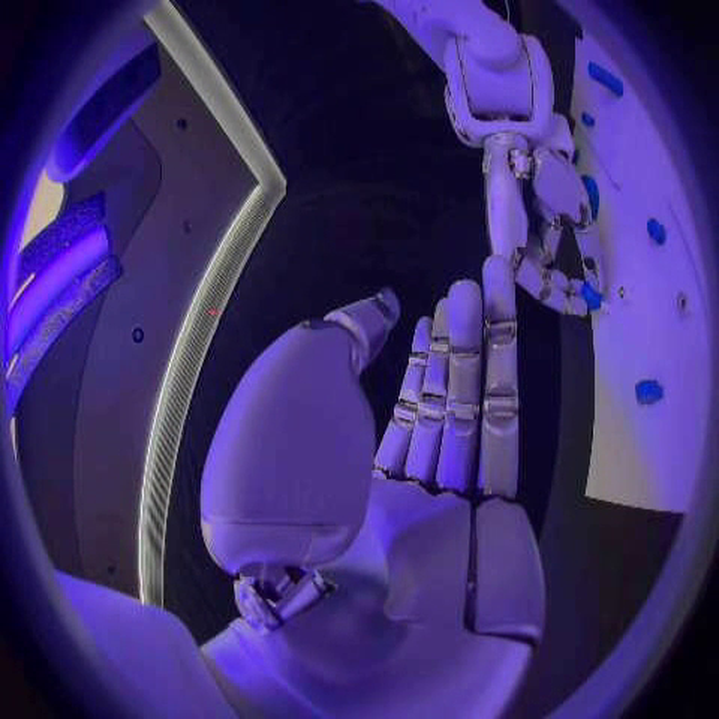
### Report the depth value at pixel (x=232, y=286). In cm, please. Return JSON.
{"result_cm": 105.6}

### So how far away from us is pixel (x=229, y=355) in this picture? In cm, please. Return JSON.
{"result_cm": 84.8}

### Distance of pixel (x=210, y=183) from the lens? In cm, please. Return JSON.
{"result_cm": 86.4}

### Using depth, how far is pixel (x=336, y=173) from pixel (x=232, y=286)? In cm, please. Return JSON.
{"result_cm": 88.9}

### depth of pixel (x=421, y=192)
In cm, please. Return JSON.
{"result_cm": 77.7}

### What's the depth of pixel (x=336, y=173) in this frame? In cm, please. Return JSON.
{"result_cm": 113.7}

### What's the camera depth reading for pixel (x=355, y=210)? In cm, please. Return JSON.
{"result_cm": 90.8}

